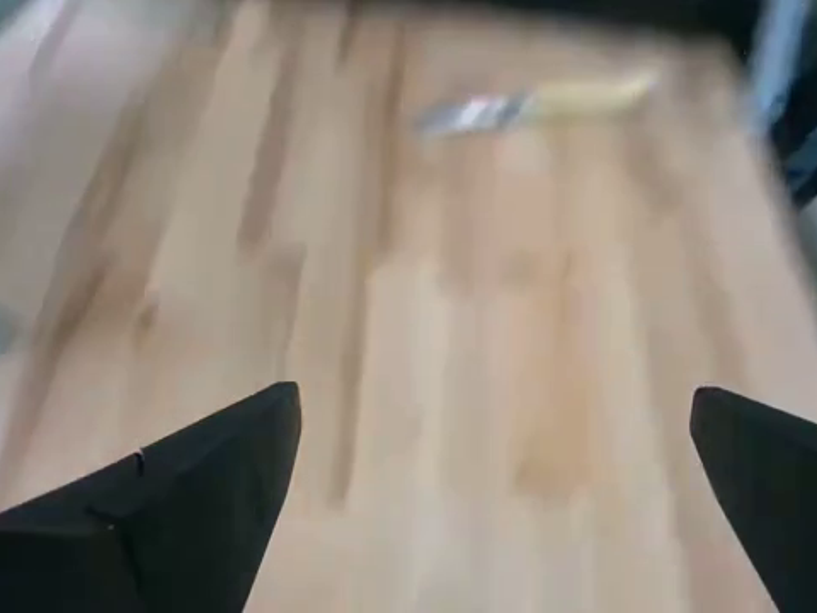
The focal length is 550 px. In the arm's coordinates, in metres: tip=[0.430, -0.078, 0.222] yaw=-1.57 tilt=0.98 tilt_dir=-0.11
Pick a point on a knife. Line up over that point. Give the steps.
Knife: pixel (538, 104)
Going straight down, the gripper lands at: (406, 586)
Error right in the image ≈ 0.089 m
Error up in the image ≈ 0.358 m
Image right, in the arm's axes = (cos(yaw), sin(yaw)) = (cos(-1.57), sin(-1.57)) = (0.001, -1.000)
Image up, in the arm's axes = (-sin(yaw), cos(yaw)) = (1.000, 0.001)
Move = error right · image right + error up · image up = 0.089 · (0.001, -1.000) + 0.358 · (1.000, 0.001) = (0.358, -0.089) m
Target = tip + move = (0.430, -0.078) + (0.358, -0.089) = (0.788, -0.167) m
Distance to move = √(0.358² + (-0.089)²) = 0.369 m
Lined up already (within 0.02 m)? 0.369 ≥ 0.02, so no
